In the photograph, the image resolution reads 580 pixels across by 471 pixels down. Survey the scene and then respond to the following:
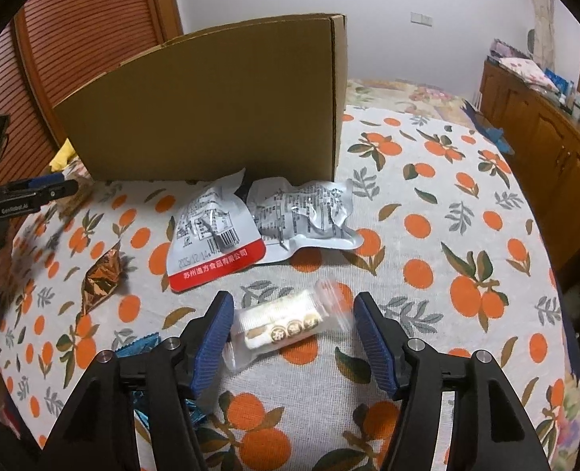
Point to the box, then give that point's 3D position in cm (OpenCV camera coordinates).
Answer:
[220, 108], at (-4.5, -8.2, 14.0)

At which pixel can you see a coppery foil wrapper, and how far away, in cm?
(101, 279), 13.4 cm

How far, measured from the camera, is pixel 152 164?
0.198 meters

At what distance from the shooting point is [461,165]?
192 mm

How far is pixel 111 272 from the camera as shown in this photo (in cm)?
13.1

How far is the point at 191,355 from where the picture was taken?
0.067 m

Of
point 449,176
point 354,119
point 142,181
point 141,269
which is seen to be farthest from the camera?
point 354,119

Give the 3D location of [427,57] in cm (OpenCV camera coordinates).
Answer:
(106.2, -138.6, 130.1)

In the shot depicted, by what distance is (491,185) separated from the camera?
17.0cm

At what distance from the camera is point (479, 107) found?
4.389 feet

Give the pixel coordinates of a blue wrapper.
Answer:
[141, 349]

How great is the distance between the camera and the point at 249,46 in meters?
0.102

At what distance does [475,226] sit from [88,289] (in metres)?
0.295

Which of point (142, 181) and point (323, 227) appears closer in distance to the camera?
point (323, 227)

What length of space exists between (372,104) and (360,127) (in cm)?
84.2

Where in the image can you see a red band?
(218, 268)

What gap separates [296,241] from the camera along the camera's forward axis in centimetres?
14.4

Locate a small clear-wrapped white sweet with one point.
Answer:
(286, 325)

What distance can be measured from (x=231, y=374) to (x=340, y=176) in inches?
6.37

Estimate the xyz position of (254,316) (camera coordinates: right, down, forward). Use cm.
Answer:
(-1.7, 3.9, 11.2)

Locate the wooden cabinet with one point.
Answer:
[550,148]

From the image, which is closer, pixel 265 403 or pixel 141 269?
pixel 265 403

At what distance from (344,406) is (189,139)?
200 mm
